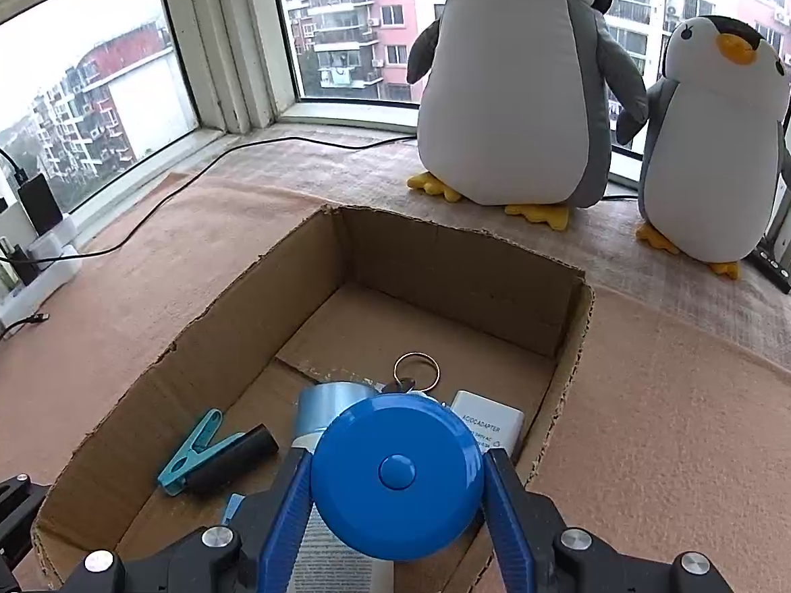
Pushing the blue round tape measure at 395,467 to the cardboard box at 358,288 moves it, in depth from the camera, farther
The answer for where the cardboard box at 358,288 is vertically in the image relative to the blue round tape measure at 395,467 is up.
